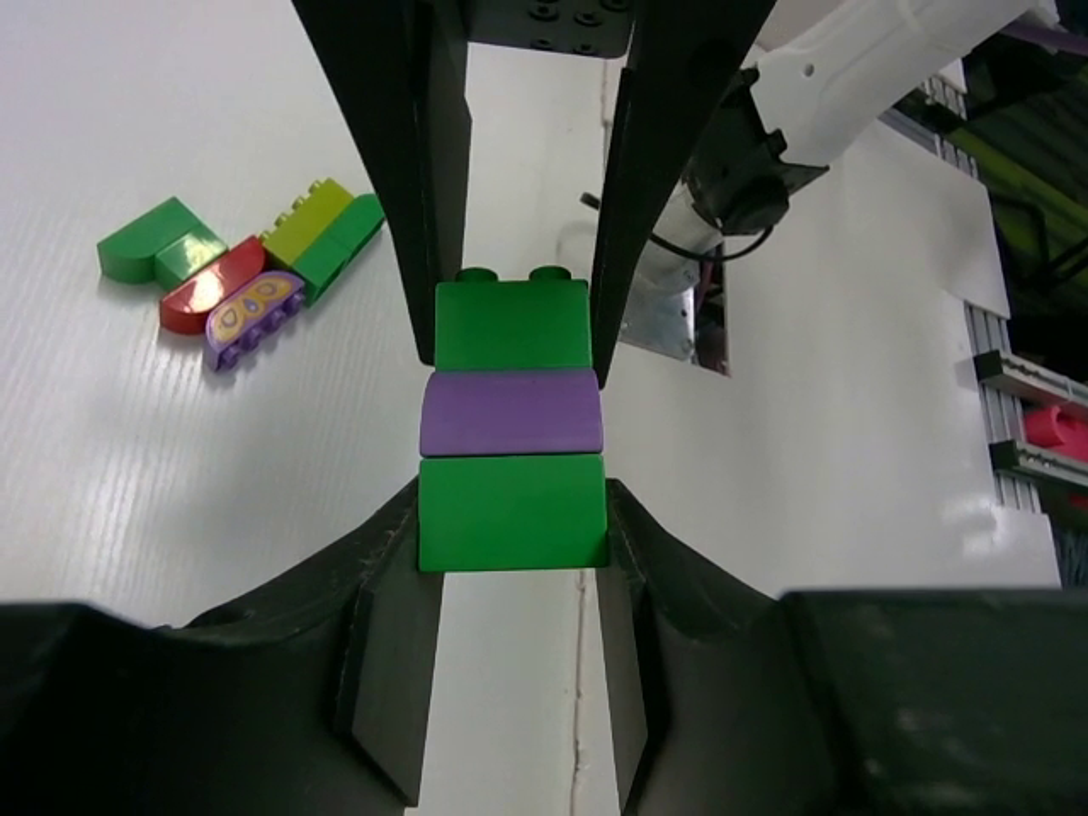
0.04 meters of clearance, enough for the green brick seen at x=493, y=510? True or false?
True
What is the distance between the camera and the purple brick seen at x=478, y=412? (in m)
~0.120 meters
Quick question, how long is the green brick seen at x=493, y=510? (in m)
~0.032 meters
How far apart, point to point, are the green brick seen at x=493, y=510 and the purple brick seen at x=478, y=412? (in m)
~0.018 meters
